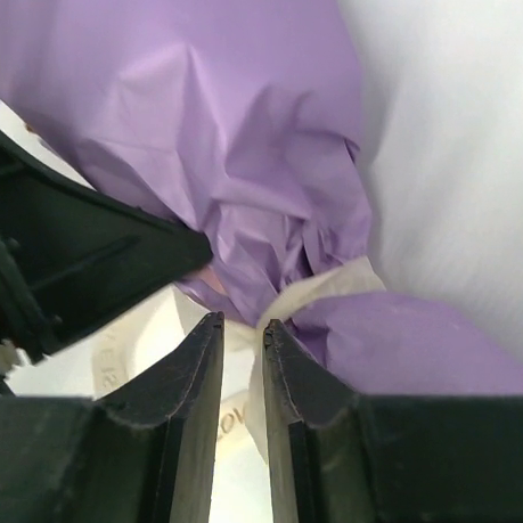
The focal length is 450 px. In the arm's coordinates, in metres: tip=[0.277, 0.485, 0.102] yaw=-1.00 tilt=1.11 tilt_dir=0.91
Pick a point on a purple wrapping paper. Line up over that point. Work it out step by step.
Purple wrapping paper: at (210, 113)
Going straight down, the gripper lands at: (333, 329)
Gap right in the picture: about -0.007 m
Gap up in the picture: about 0.073 m
Picture right, in the arm's axes = (cos(yaw), sin(yaw)) = (cos(-1.00), sin(-1.00)) = (0.540, -0.841)
Picture up, in the arm's axes = (-sin(yaw), cos(yaw)) = (0.841, 0.540)
Move = gap right * picture right + gap up * picture up = -0.007 * (0.540, -0.841) + 0.073 * (0.841, 0.540) = (0.058, 0.045) m
New position = tip + move = (0.277, 0.485) + (0.058, 0.045) = (0.335, 0.530) m
Distance to move = sqrt(0.058^2 + 0.045^2) = 0.073 m
Lined up before the move (within 0.02 m)? 0.073 >= 0.02, so no
